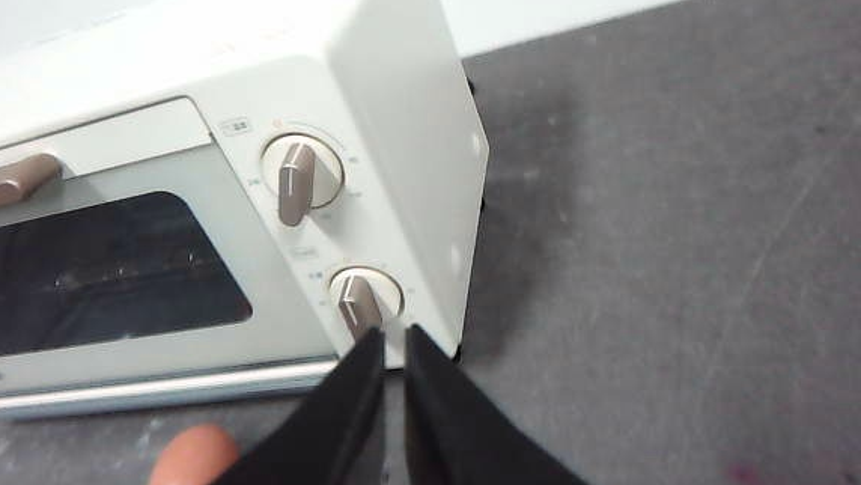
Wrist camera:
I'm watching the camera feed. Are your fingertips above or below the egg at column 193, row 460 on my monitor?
The fingertips appear above the egg at column 193, row 460 in the photo.
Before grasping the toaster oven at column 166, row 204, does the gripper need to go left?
yes
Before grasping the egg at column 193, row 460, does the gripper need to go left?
yes
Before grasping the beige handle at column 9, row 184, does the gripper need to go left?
yes
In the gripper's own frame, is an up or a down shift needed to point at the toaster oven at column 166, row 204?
In the gripper's frame, pointing straight at the toaster oven at column 166, row 204 requires the gripper to move down.
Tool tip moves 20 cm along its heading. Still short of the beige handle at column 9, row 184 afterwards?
no
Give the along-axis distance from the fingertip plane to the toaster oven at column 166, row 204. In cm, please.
19.2 cm ahead.
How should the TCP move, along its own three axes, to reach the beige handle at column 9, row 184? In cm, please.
It's 16.4 cm left, 3.4 cm down and 16.8 cm forward.
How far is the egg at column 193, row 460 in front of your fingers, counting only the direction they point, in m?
That'd be 0.161 m.
